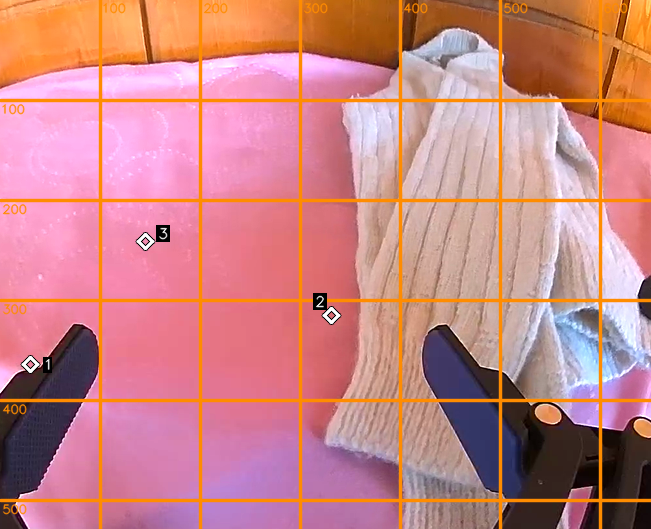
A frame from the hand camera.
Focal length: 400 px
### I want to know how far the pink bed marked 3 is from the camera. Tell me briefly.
Around 9.8 inches.

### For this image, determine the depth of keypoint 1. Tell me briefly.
Maybe 6.9 inches.

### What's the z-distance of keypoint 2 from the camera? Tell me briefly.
About 8.8 inches.

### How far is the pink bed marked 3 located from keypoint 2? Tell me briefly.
The distance is about 5.2 inches.

